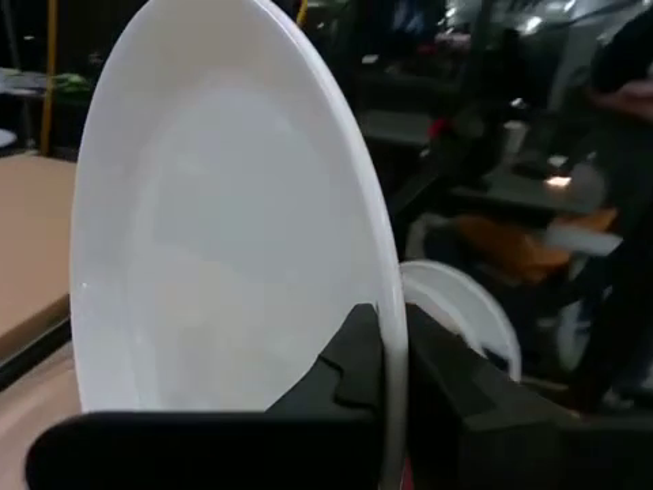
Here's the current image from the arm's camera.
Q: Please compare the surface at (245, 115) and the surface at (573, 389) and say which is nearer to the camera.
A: The surface at (245, 115)
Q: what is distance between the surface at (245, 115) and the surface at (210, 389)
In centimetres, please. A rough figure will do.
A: 10 cm
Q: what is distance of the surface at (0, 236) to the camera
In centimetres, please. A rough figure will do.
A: 93 cm
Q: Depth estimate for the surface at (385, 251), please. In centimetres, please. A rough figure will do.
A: 9 cm
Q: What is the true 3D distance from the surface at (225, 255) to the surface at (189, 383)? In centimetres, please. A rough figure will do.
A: 6 cm
